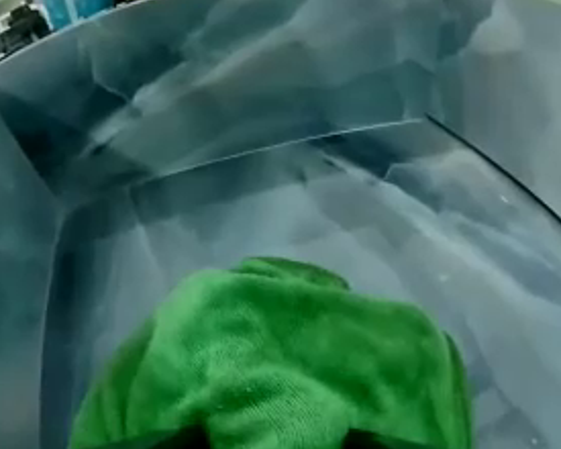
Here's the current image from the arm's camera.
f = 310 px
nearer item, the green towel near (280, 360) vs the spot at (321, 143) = green towel near (280, 360)
